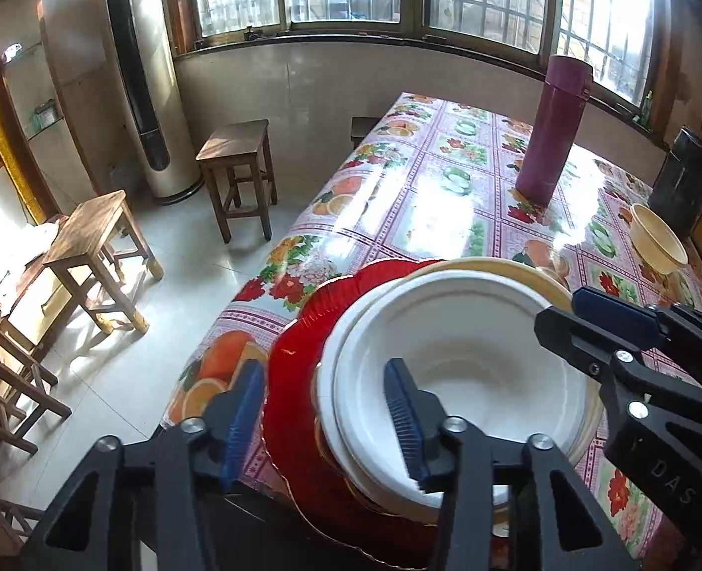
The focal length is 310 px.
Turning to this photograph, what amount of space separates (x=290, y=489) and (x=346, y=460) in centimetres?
4.0

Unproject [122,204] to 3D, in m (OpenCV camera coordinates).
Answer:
(-0.848, -0.307, 0.887)

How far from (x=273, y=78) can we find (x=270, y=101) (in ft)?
0.477

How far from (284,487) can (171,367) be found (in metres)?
1.030

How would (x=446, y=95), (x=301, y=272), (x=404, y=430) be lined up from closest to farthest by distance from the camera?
(x=404, y=430), (x=301, y=272), (x=446, y=95)

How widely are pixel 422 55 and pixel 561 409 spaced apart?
4.609ft

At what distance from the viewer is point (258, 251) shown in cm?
135.6

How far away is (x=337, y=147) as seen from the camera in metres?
1.528

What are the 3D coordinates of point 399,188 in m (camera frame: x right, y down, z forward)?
(0.061, -0.119, 0.365)

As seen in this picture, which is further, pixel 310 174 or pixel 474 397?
pixel 310 174

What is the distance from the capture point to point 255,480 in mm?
159

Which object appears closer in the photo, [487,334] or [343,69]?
[487,334]

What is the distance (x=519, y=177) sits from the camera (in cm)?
39.0

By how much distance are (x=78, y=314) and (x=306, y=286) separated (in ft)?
5.038

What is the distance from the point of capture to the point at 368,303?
6.97 inches

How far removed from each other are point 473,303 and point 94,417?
1.311 meters

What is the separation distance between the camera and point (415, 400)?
0.090 metres

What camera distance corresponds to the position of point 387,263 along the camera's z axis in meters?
0.222

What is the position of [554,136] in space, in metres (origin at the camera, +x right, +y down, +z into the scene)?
(0.275, -0.194, 0.304)

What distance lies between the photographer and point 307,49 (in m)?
1.142

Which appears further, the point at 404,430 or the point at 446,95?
the point at 446,95

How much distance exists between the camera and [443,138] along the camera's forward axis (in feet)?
1.612

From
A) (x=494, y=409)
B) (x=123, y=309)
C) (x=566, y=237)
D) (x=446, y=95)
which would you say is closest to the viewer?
(x=494, y=409)
